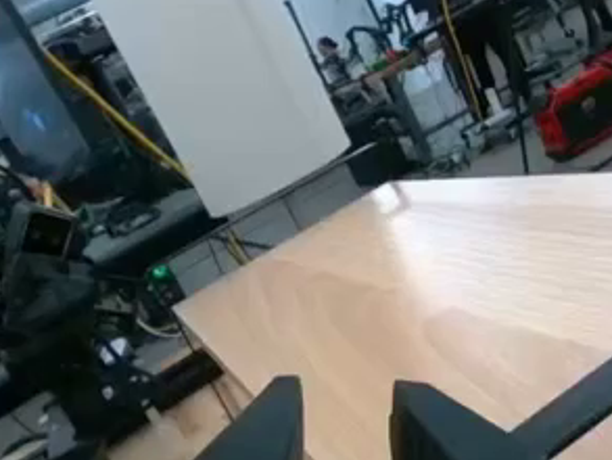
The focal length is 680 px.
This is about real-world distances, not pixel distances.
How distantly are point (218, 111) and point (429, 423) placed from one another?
0.585 m

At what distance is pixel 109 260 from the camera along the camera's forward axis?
3.501 feet

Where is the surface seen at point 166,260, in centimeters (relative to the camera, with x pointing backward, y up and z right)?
(-108.4, -5.0, -22.6)

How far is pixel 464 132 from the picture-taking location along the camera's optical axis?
4.358 m

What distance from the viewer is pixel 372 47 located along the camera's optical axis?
4522 millimetres

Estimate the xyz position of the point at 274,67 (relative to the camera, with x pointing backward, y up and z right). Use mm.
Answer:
(-638, 148, -29)

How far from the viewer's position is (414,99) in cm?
437.0

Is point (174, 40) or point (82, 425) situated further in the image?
point (82, 425)

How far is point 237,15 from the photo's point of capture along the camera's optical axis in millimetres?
621

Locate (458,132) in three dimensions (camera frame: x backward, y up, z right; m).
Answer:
(-4.419, 0.615, 0.976)

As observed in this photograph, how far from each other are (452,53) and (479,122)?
0.458m

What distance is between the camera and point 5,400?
1.008 meters

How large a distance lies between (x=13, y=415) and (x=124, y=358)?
1.554 ft

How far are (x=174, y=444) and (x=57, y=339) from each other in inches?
6.04

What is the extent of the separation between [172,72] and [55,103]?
0.496 metres

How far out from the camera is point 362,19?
449.9cm

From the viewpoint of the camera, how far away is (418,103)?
4375mm

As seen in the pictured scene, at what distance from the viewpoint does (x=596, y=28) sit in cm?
443.5

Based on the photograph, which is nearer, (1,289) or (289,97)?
(1,289)

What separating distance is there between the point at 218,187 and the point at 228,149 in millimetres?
40

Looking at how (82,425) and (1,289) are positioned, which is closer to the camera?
(1,289)
